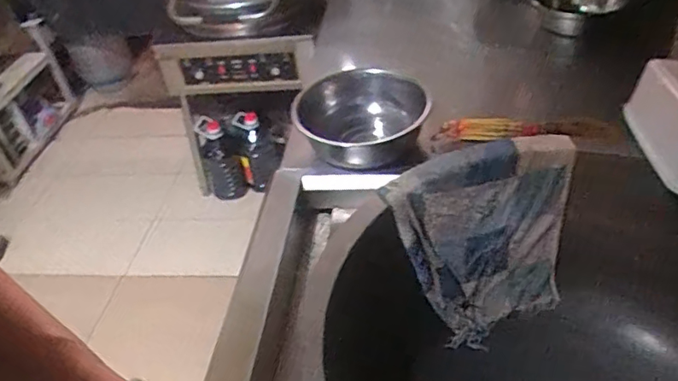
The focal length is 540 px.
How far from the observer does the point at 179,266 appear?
2.434m

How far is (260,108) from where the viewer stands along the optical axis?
6.708 ft

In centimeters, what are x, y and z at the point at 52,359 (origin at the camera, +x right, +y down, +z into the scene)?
(-22.1, 13.0, 41.2)

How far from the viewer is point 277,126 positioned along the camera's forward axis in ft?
6.623

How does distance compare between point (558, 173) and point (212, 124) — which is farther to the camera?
point (212, 124)

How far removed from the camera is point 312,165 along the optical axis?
1.026 meters

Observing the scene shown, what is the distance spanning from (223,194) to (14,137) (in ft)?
3.719

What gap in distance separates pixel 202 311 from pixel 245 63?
2.829ft

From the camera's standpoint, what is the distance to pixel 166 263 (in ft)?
8.014

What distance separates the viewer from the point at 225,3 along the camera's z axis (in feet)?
5.877

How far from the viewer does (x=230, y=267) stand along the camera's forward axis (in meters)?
2.347

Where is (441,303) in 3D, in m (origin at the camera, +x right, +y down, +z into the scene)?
(0.163, 0.179, 0.849)

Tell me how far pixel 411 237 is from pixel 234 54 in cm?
123.4

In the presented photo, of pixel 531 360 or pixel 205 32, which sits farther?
pixel 205 32

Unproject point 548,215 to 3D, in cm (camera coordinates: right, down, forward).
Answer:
(33.4, 4.0, 85.3)

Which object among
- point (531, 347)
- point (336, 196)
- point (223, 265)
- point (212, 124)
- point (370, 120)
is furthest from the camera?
point (223, 265)

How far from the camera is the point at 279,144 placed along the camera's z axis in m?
2.011

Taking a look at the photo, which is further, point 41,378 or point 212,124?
point 212,124

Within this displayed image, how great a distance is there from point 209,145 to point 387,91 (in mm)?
1196

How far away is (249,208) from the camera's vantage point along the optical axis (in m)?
2.203

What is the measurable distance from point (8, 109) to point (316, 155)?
2160 mm

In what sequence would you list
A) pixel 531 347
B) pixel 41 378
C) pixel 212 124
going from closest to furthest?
1. pixel 41 378
2. pixel 531 347
3. pixel 212 124

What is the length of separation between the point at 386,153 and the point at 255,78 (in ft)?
3.178
